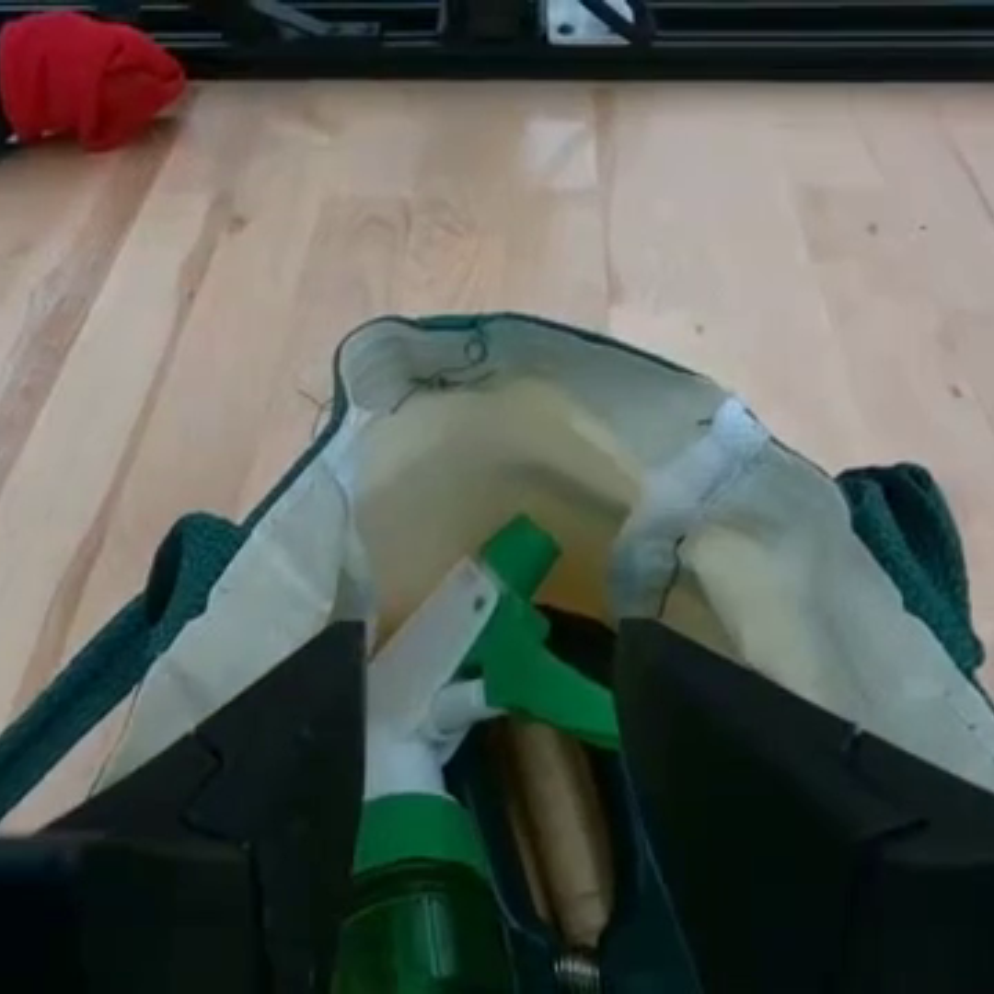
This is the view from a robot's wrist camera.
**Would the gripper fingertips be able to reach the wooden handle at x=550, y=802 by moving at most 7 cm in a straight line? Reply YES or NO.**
NO

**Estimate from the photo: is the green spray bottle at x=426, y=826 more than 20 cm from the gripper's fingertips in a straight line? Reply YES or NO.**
NO

